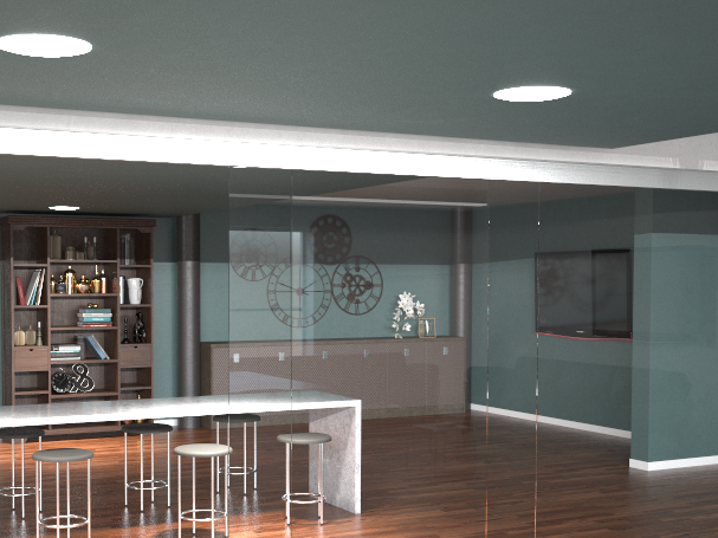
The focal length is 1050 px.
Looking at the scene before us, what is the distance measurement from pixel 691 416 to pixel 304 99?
9.60 feet

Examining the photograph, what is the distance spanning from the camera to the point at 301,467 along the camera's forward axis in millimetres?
4287

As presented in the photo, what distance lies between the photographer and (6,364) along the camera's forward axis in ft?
29.9

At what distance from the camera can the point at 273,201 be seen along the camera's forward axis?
425 centimetres

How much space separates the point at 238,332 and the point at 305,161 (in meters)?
0.75

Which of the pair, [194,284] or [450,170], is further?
[194,284]

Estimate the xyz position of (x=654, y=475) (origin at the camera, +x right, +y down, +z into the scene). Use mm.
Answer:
(1459, 1027, 5276)

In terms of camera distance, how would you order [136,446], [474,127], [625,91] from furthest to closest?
[136,446]
[474,127]
[625,91]

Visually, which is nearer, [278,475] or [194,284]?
[278,475]

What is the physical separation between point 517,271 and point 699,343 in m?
1.21

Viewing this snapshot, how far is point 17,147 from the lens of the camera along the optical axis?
3.70m

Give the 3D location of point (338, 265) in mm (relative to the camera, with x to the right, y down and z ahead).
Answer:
(-85, -14, 4382)

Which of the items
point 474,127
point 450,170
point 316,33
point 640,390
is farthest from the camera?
point 640,390

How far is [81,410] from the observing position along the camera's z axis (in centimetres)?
571

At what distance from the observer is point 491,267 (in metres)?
4.78

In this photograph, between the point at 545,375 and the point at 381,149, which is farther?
the point at 545,375

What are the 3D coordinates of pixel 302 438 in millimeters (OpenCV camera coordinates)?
(-234, 697, 4289)

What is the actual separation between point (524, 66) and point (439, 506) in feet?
7.42

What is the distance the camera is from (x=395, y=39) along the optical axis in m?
2.69

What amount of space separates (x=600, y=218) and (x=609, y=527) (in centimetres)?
150

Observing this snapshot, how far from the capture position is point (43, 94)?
3.38m

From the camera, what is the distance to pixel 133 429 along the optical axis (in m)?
6.31

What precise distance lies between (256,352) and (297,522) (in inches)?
28.7
